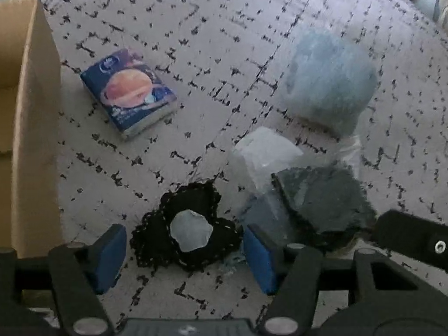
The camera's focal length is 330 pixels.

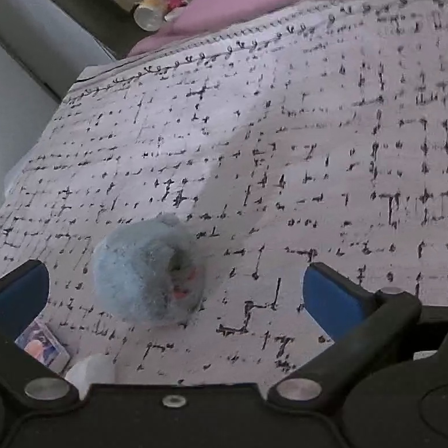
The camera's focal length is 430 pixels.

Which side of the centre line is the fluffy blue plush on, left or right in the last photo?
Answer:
Left.
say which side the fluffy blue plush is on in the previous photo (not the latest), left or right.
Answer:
Right.
